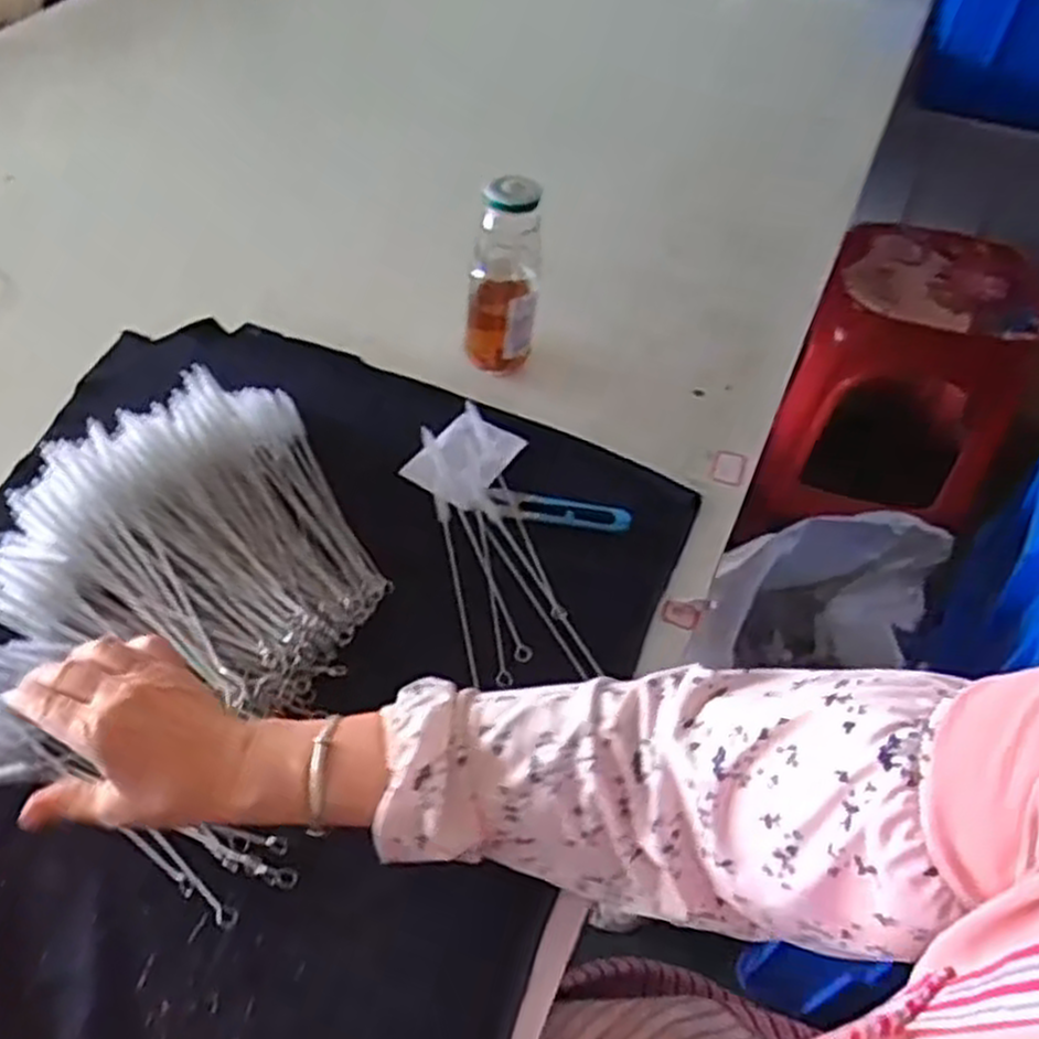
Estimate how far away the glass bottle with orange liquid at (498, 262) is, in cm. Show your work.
Opposite edges: (514, 175), (495, 374)
Real span ≈ 16.9 cm
Apparent span = √((514 − 495)² + (374 − 175)²) = 200 px
Focal length ≈ 890 px
Depth = focal length × real span / apparent span = 890 × 16.9 / 200 = 75.2 cm
